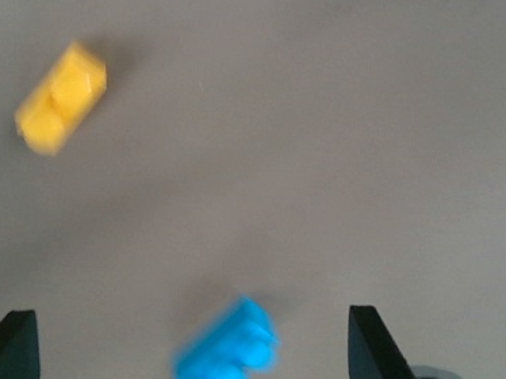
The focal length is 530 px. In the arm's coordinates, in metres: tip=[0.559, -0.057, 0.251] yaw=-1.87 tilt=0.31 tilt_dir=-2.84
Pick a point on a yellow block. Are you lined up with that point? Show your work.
Yellow block: at (72, 87)
Going straight down, the gripper lands at: (154, 89)
Gap right in the image: about -0.055 m
Gap up in the image: about 0.019 m
Image right, in the arm's axes = (cos(yaw), sin(yaw)) = (cos(-1.87), sin(-1.87)) = (-0.295, -0.956)
Image up, in the arm's axes = (-sin(yaw), cos(yaw)) = (0.956, -0.295)
Move = gap right * image right + gap up * image up = -0.055 * (-0.295, -0.956) + 0.019 * (0.956, -0.295) = (0.034, 0.047) m
Goal = tip + move = (0.559, -0.057) + (0.034, 0.047) = (0.593, -0.010) m
Length of the move = sqrt(0.034^2 + 0.047^2) = 0.058 m
Lined up (within 0.02 m)? 0.058 >= 0.02, so no
